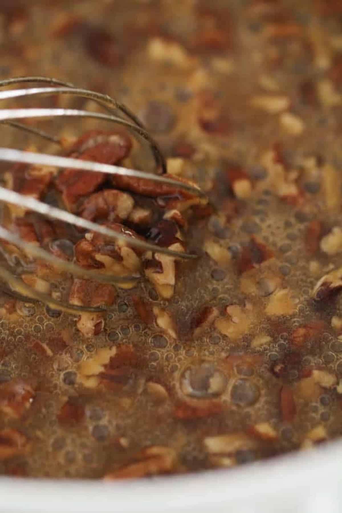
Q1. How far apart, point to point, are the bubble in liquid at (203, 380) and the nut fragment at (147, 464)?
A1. Somewhere around 2.7 cm.

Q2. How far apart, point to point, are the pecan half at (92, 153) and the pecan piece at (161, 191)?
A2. Somewhere around 2.3 cm.

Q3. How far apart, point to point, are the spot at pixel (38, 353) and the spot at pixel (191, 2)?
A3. Somewhere around 14.3 cm.

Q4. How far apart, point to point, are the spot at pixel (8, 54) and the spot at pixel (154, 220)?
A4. Somewhere around 8.9 cm.

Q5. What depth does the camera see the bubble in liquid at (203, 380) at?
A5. I'd estimate 26.2 cm.

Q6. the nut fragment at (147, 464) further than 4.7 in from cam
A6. Yep.

